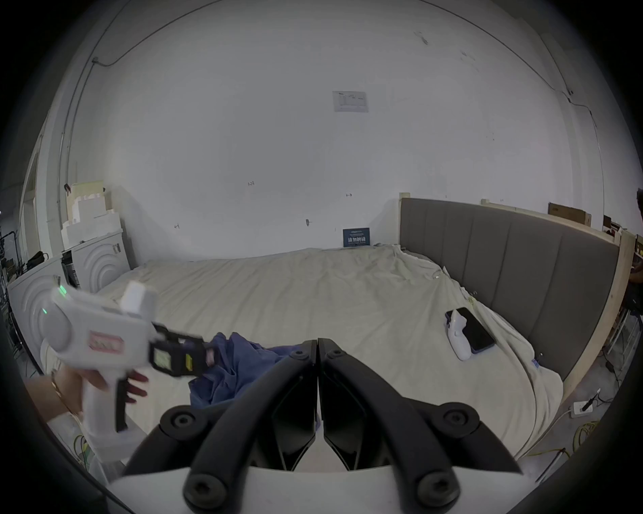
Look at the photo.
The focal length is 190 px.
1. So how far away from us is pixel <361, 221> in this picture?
47.6 inches
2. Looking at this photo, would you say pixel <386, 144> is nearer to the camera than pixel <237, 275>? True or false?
false
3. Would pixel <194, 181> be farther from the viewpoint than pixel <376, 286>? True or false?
true
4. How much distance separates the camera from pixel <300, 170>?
43.1 inches
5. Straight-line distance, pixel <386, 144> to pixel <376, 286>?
37.0 inches
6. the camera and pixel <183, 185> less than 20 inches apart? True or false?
false
